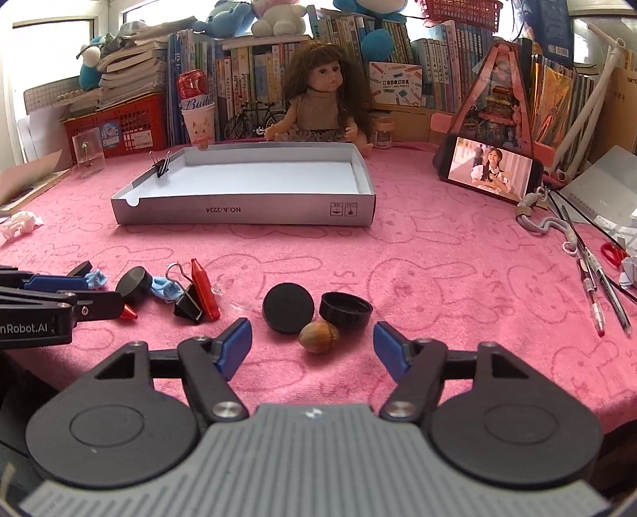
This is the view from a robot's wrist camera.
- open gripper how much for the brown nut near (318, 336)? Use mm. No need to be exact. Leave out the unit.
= 21
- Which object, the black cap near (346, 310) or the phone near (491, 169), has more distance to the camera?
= phone
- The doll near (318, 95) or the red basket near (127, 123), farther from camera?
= red basket
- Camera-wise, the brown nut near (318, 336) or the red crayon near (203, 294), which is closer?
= brown nut
